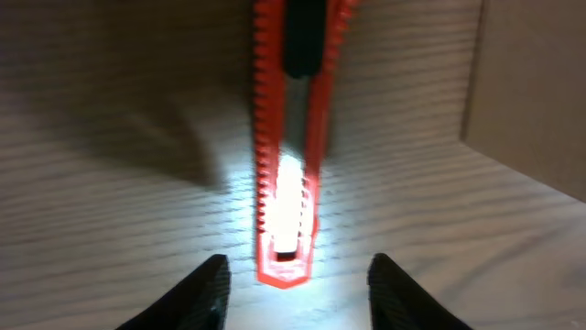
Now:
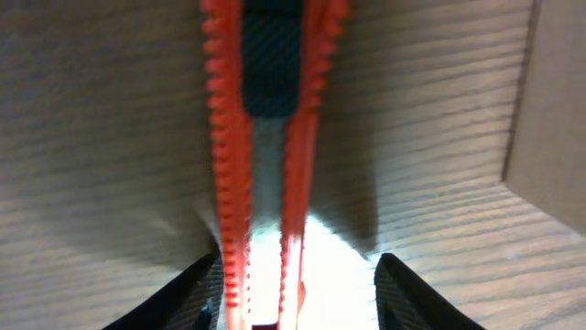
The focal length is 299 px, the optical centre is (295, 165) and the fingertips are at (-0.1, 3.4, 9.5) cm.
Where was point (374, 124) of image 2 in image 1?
[367, 88]
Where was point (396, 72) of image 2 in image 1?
[385, 49]
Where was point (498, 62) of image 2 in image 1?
[457, 46]
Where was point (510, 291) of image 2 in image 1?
[466, 234]
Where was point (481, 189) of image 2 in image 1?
[446, 146]
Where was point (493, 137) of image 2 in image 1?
[454, 104]
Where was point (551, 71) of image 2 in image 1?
[493, 54]
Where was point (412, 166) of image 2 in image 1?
[395, 124]
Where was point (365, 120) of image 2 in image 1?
[361, 85]
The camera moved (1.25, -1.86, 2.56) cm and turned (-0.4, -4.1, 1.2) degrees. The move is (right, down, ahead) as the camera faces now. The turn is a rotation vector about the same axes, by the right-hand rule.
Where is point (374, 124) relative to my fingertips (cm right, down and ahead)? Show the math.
Match in image 1: (367, 88)
Lens distortion: small
With the camera's turn undone = (367, 88) rotated by (0.4, 4.1, -1.2) degrees = (389, 82)
Parallax in y = 82 − 124 = -42 px
Pixels from centre = 82 − 165 = -83 px
Depth = (focal length × move down − pixels from centre × move ahead) / parallax = (299 × (-1.86) − (-83) × 2.56) / (-42) = (-556.14 − (-212.48)) / (-42) = -343.66 / (-42) = 8.2 cm
Right of the camera = (x − centre x) × depth / focal length = (374 − 295) × 8.2 / 299 = 2.2 cm
Down from the camera = (y − centre y) × depth / focal length = (124 − 165) × 8.2 / 299 = -1.1 cm
From the fingertips = (right, down, depth) − fingertips = (2.2, -1.1, 8.2) − (-0.1, 3.4, 9.5) = (2.3, -4.5, -1.3) cm
Is that point where the fingertips would close? no
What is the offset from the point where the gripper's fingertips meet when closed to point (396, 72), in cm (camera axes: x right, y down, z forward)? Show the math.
Match in image 1: (385, 49)
Lens distortion: small
With the camera's turn undone = (385, 49) rotated by (0.4, 4.1, -1.2) degrees = (407, 42)
Parallax in y = 42 − 72 = -30 px
Pixels from centre = 42 − 165 = -123 px
Depth = (focal length × move down − pixels from centre × move ahead) / parallax = (299 × (-1.86) − (-123) × 2.56) / (-30) = (-556.14 − (-314.88)) / (-30) = -241.26 / (-30) = 8.0 cm
Right of the camera = (x − centre x) × depth / focal length = (396 − 295) × 8.0 / 299 = 2.7 cm
Down from the camera = (y − centre y) × depth / focal length = (72 − 165) × 8.0 / 299 = -2.5 cm
From the fingertips = (right, down, depth) − fingertips = (2.7, -2.5, 8.0) − (-0.1, 3.4, 9.5) = (2.8, -5.9, -1.5) cm
Is that point where the fingertips would close? no
